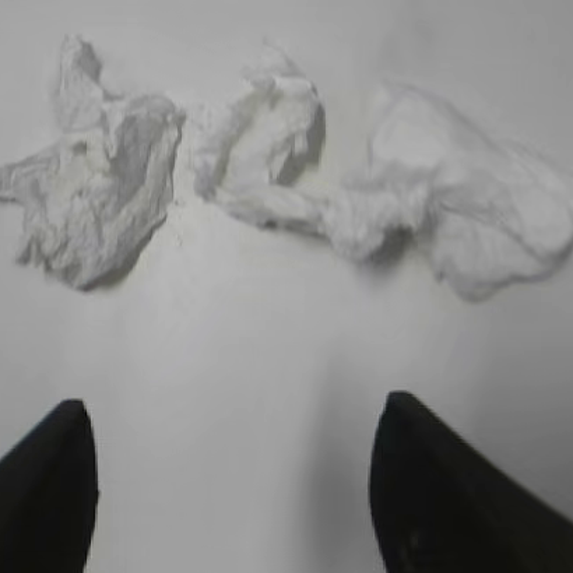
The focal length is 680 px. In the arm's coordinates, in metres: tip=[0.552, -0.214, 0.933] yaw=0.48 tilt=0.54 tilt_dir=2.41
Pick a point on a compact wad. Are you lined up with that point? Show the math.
Compact wad: at (92, 189)
Spot straight below the gripper: (303, 407)
Offset right in the image ≈ -0.079 m
Offset up in the image ≈ 0.082 m
Image right, in the arm's axes = (cos(yaw), sin(yaw)) = (cos(0.48), sin(0.48)) = (0.887, 0.462)
Image up, in the arm's axes = (-sin(yaw), cos(yaw)) = (-0.462, 0.887)
Move = offset right × image right + offset up × image up = -0.079 × (0.887, 0.462) + 0.082 × (-0.462, 0.887) = (-0.108, 0.036) m
Target = tip + move = (0.552, -0.214) + (-0.108, 0.036) = (0.444, -0.178) m
Length of the move = √((-0.108)² + 0.036²) = 0.114 m
Lined up (within 0.02 m)? 0.114 ≥ 0.02, so no
